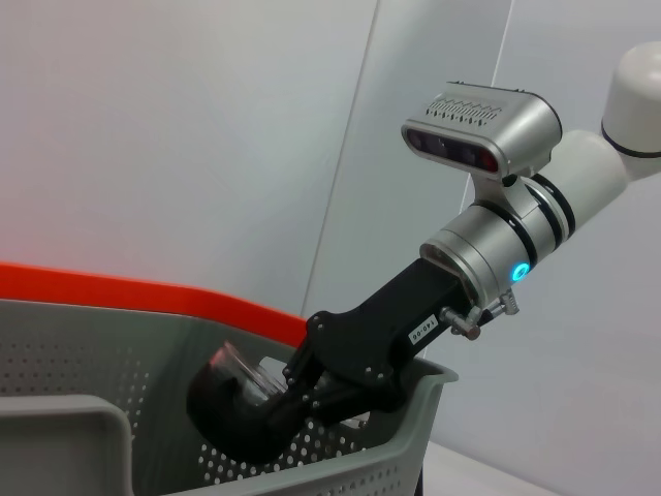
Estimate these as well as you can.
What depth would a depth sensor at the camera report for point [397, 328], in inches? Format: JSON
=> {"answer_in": 14.9}
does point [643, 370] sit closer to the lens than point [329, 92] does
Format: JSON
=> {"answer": false}
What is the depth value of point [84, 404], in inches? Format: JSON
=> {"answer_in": 6.8}
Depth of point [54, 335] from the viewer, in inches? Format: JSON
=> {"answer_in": 17.2}
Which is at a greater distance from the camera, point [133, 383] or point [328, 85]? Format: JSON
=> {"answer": "point [328, 85]"}
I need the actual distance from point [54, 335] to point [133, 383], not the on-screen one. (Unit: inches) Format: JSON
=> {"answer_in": 3.2}
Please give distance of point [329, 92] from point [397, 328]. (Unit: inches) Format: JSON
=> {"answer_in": 14.3}
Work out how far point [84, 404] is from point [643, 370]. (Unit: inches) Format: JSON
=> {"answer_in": 32.4}
